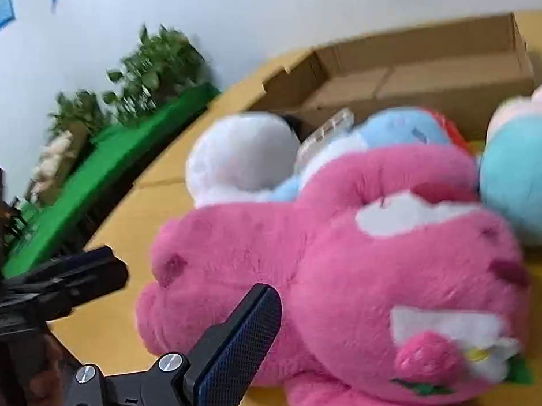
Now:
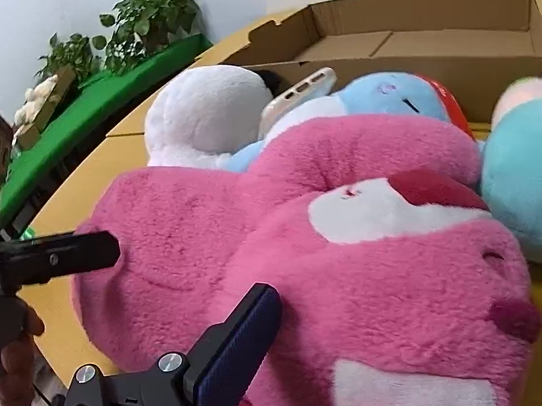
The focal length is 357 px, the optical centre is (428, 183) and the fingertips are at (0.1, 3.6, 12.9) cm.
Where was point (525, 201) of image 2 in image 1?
[513, 197]
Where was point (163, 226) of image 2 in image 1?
[240, 244]
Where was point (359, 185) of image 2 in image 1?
[389, 198]
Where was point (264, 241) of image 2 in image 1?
[324, 244]
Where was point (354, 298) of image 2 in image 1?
[398, 268]
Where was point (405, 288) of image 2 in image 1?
[431, 257]
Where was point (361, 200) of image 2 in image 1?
[392, 208]
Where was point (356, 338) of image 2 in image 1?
[403, 291]
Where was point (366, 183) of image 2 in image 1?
[394, 196]
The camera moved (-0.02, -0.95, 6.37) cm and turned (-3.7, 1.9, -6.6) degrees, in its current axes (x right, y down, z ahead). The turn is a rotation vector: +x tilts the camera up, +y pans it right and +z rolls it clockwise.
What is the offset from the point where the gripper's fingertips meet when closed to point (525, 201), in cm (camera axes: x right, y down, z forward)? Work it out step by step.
Same point in image 1: (513, 197)
Lens distortion: small
With the camera's turn undone = (513, 197) rotated by (3.7, -1.9, 6.6) degrees = (500, 183)
Shift in x = 500 - 525 = -25 px
Pixels from centre = 500 - 428 = 72 px
Depth = (focal length * move right - pixels from centre * move ahead) / shift = (357 * (-0.02) - 72 * 6.37) / (-25) = (-7.14 - 458.64) / (-25) = -465.78 / (-25) = 18.6 cm
Right of the camera: about 5.2 cm
Down from the camera: about 1.0 cm
Offset = (right, down, depth) - fingertips = (5.2, 1.0, 18.6) - (0.1, 3.6, 12.9) = (5.1, -2.6, 5.7) cm
Between the fingers? no
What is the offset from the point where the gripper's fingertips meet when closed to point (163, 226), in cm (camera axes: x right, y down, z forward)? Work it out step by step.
Same point in image 1: (240, 244)
Lens distortion: too large to triangulate
Depth by eye: about 14.4 cm
Right of the camera: about -13.5 cm
Down from the camera: about 2.2 cm
Offset = (right, down, depth) - fingertips = (-13.5, 2.2, 14.4) - (0.1, 3.6, 12.9) = (-13.6, -1.4, 1.5) cm
Between the fingers? no
